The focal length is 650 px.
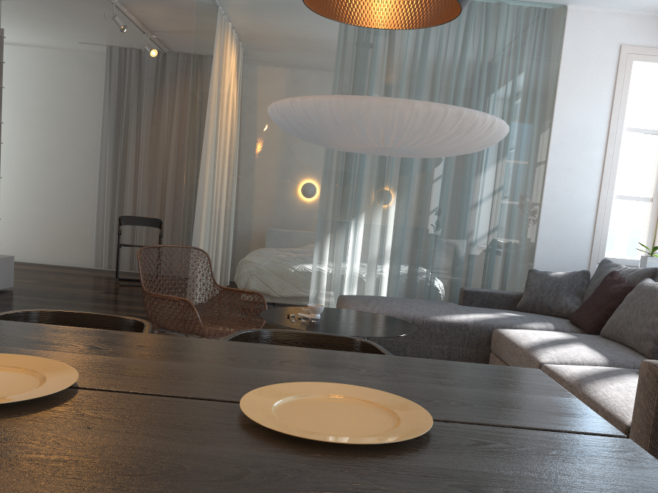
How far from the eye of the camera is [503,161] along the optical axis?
17.3 feet

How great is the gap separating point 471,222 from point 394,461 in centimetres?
444

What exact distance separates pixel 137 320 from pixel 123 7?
5.27 m

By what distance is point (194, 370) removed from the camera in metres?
1.43

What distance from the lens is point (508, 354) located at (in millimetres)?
3710

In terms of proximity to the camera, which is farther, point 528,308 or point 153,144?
point 153,144

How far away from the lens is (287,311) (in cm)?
364

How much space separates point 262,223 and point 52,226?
178 inches

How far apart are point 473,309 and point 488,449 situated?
12.1 feet

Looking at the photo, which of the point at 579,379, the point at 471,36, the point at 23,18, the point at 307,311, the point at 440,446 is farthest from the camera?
the point at 23,18

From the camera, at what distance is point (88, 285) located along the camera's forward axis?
23.2 feet

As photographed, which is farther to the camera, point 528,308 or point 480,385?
point 528,308

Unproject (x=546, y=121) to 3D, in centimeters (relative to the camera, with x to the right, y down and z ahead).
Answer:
(172, -99, 524)

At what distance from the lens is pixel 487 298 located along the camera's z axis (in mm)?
4952

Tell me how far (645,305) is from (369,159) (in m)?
2.39

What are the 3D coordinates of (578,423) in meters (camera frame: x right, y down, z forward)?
(0.50, 0.36, 1.29)

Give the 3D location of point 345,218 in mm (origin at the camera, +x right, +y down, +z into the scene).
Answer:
(134, -223, 5287)

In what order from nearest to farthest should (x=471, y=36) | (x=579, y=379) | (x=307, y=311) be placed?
(x=579, y=379)
(x=307, y=311)
(x=471, y=36)

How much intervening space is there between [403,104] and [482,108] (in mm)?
2079

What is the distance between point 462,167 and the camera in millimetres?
5260

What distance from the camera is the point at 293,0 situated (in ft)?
17.0

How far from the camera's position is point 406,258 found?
5.30 metres

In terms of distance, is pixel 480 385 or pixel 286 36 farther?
pixel 286 36
